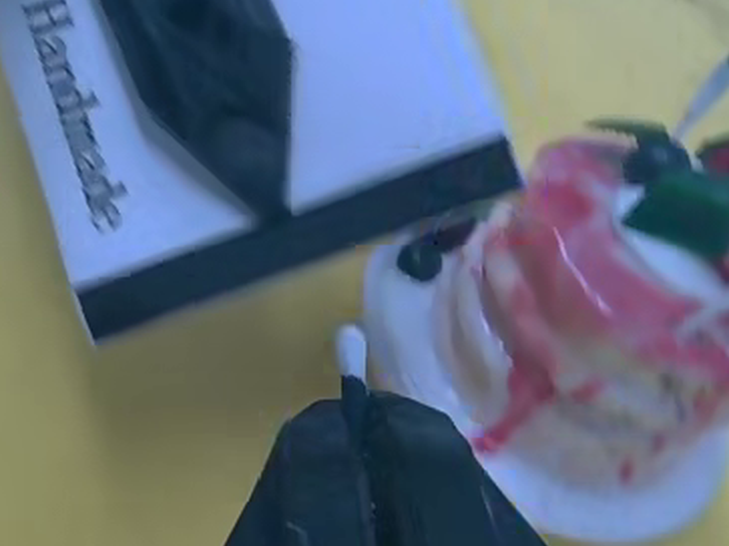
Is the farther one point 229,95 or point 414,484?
point 229,95

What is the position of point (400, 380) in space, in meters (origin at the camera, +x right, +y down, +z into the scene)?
(0.010, 0.030, 0.217)

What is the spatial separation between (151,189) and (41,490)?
0.078 m

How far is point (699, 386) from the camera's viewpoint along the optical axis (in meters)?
0.179

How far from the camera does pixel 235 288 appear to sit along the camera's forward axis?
0.141 meters

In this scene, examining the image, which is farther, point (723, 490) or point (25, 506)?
point (723, 490)

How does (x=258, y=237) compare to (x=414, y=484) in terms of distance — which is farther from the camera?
(x=258, y=237)

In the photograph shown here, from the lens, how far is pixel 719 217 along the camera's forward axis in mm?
178

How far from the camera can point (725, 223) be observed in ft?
0.585

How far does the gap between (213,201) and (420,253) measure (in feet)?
0.335

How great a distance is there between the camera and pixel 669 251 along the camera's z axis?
0.183 m

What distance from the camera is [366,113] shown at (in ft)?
0.468

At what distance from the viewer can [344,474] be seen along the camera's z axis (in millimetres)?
74

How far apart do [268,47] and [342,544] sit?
9.8 cm

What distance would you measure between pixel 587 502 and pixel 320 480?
155 millimetres

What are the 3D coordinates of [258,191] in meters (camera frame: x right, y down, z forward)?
(-0.019, -0.014, 0.140)

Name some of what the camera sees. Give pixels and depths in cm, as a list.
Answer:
- match [350,354]: 12.7 cm

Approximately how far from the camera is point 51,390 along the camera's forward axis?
0.610ft
